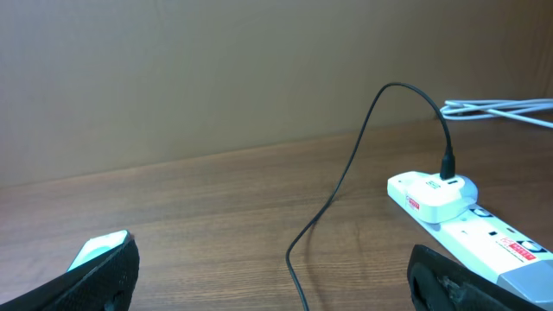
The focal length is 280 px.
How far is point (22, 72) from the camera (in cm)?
58.4
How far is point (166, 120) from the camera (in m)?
0.621
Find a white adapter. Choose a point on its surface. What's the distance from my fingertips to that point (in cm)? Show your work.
Where the fingertips would meet: at (273, 257), depth ≈ 9.5 cm
White adapter: at (438, 198), depth ≈ 29.1 cm
Ahead = object depth - fingertip depth = 29.1 - 9.5 = 19.6 cm
Right of the fingertips ≈ 17.2 cm
Down from the fingertips ≈ 1.1 cm
Distance = √(ahead² + right² + down²) = √(19.6² + 17.2² + 1.1²) = 26.1 cm
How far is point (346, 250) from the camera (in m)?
0.321
